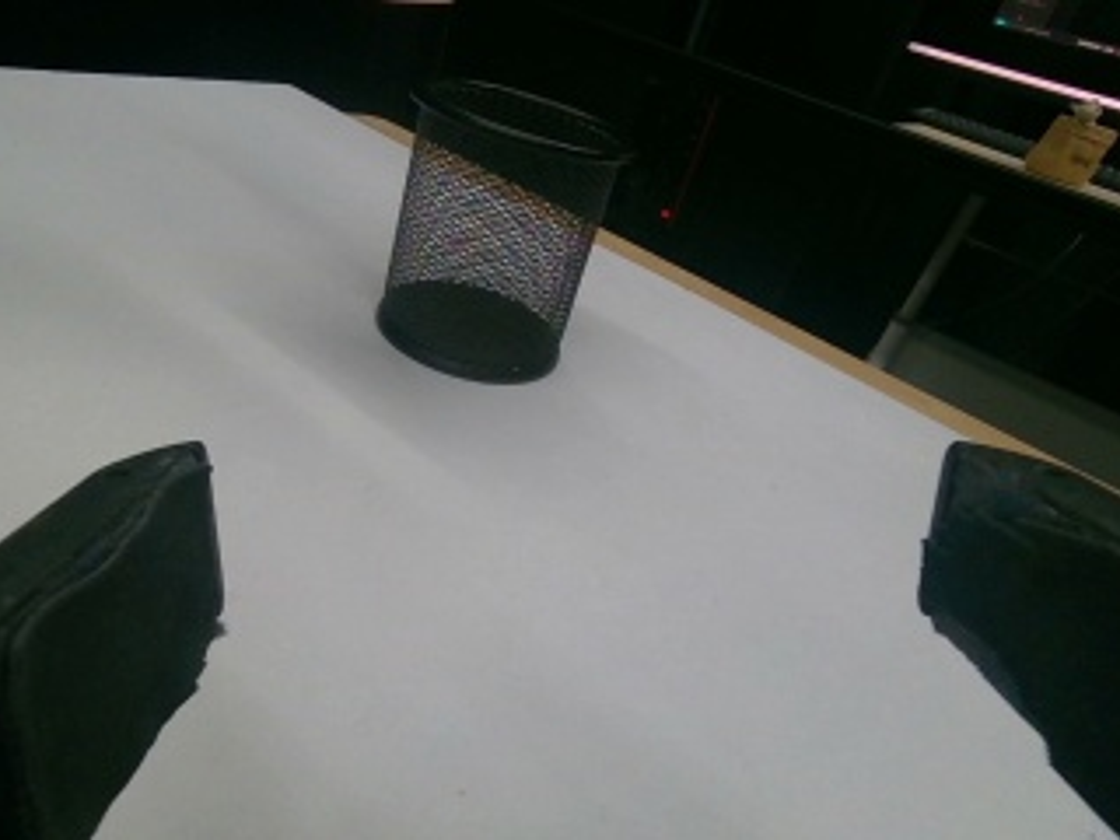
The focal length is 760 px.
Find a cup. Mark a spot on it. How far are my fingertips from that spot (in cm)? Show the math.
Where the fingertips would meet: pixel (566, 464), depth ~ 11.2 cm
Cup: pixel (519, 159), depth ~ 26.5 cm
Ahead = object depth - fingertip depth = 26.5 - 11.2 = 15.3 cm
Right of the fingertips ~ -0.4 cm
Down from the fingertips ~ -9.7 cm
Distance = sqrt(ahead**2 + right**2 + down**2) = sqrt(15.3**2 + (-0.4)**2 + (-9.7)**2) = 18.1 cm
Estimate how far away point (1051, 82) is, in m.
1.329
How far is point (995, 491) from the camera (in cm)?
7.6
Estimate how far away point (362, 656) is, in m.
0.185
